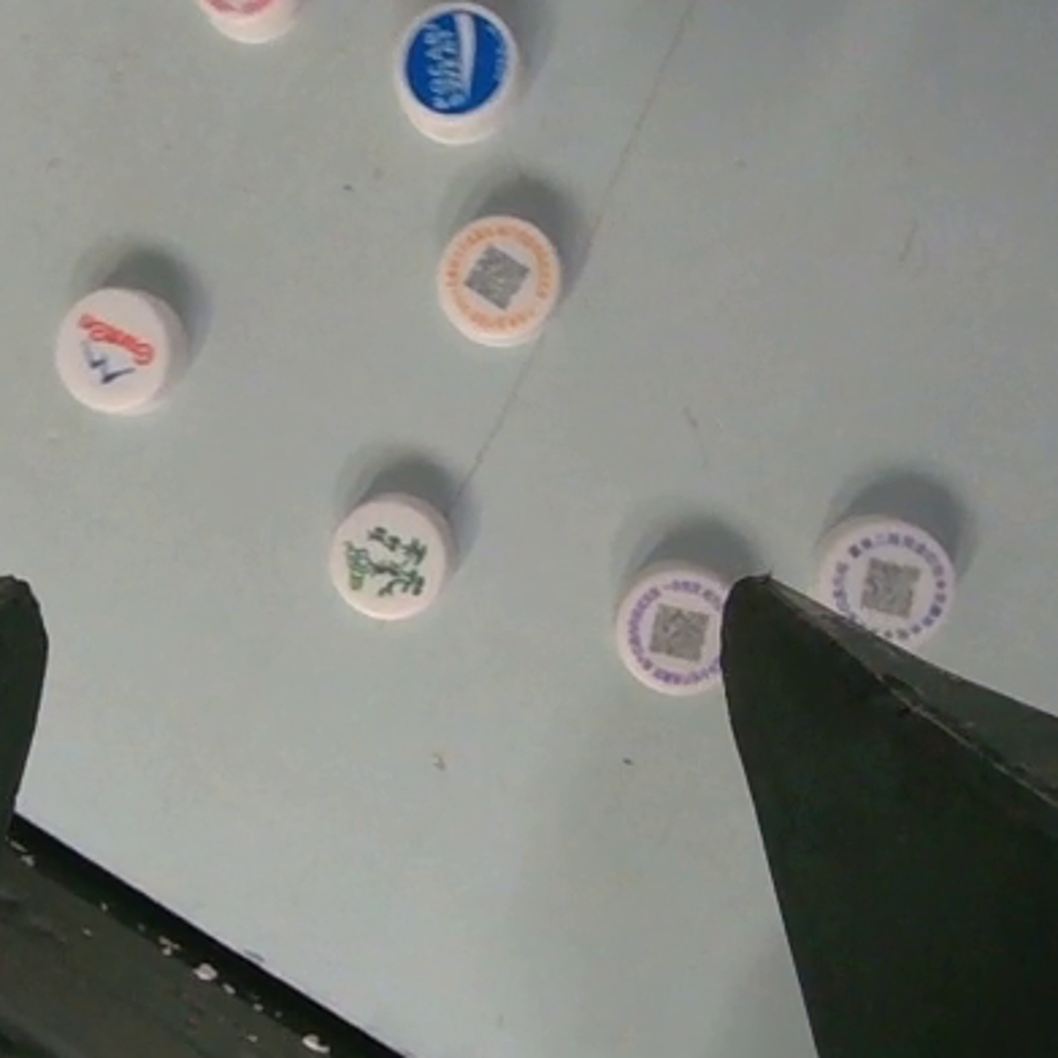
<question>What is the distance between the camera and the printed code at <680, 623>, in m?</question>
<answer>Roughly 0.264 m from the viewpoint.</answer>
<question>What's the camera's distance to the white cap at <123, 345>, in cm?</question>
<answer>The depth is 28.8 cm.</answer>
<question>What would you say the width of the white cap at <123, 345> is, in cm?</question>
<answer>Around 3.3 cm, I'd say.</answer>
